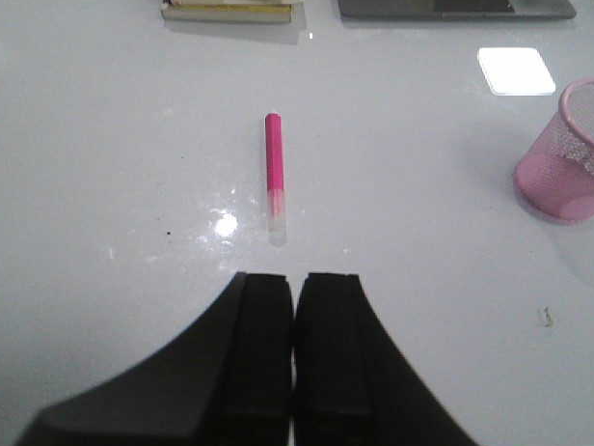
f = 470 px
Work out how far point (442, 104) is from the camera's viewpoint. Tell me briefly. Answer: In this image, the depth of point (442, 104) is roughly 0.500 m.
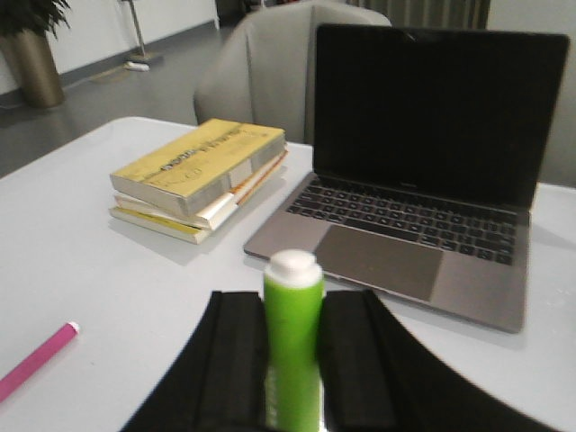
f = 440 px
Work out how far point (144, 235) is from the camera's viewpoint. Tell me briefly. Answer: In this image, the depth of point (144, 235) is roughly 0.591 m.
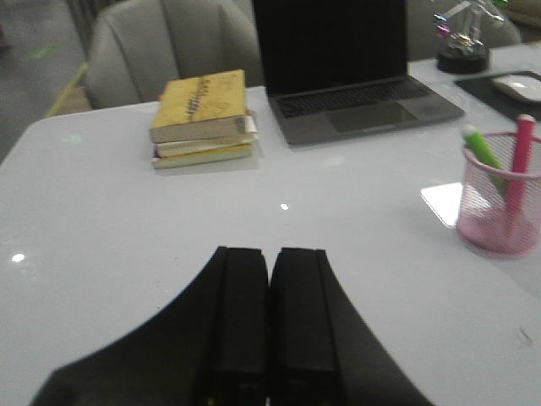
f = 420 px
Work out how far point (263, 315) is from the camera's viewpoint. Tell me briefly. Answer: In this image, the depth of point (263, 315) is roughly 0.086 m.
